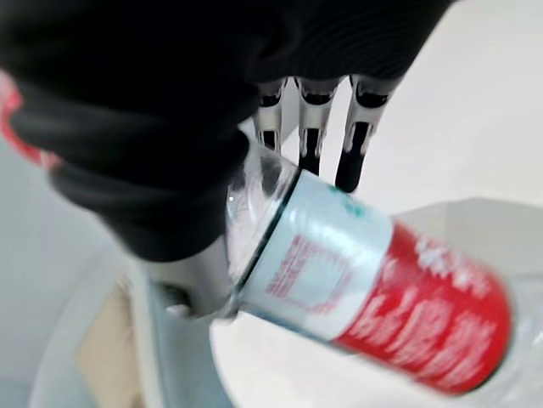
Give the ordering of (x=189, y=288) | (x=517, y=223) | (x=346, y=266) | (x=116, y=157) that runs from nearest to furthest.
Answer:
(x=116, y=157), (x=189, y=288), (x=346, y=266), (x=517, y=223)

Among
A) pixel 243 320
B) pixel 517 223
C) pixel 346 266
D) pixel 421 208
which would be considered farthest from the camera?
pixel 243 320

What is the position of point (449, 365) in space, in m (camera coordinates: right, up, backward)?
(0.068, -0.054, -0.097)

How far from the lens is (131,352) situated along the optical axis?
2.074 feet

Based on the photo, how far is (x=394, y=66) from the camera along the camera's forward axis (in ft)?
0.225

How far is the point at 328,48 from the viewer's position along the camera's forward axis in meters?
0.061

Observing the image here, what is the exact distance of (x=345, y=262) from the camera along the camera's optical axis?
0.089m

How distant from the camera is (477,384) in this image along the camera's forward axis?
100 mm

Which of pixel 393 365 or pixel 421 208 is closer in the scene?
pixel 393 365

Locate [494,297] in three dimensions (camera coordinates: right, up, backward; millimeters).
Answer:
(85, -29, -97)

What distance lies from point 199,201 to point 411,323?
8.5 cm

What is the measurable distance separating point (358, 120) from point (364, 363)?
14.4 cm

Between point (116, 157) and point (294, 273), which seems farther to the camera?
point (294, 273)

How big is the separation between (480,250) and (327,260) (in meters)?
0.146

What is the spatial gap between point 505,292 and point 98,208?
0.445ft

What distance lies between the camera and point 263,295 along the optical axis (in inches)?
3.66

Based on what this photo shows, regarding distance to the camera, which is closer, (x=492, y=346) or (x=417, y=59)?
(x=492, y=346)

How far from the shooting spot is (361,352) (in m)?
0.099

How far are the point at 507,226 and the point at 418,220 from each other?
53 mm

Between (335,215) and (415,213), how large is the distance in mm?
157

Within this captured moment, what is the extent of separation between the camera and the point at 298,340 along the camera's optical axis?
0.212 m

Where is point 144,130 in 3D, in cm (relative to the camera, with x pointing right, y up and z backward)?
(-1.9, 1.4, -4.3)

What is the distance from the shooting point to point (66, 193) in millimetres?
48
